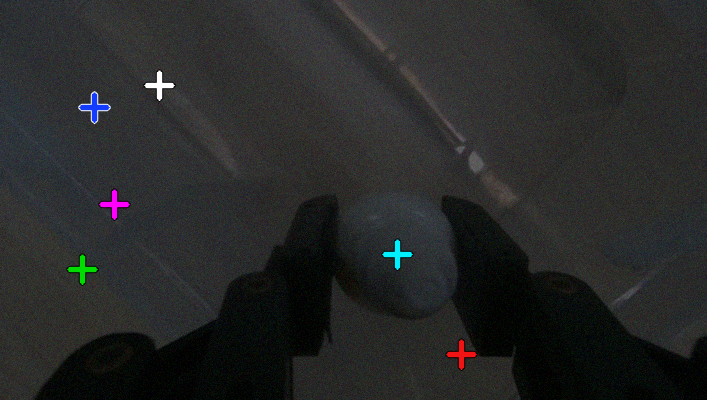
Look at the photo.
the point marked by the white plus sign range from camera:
0.176 m
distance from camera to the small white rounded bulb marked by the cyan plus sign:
0.074 m
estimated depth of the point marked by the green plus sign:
0.187 m
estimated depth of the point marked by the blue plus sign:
0.178 m
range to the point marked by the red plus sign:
0.188 m
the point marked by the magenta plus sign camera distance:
0.183 m
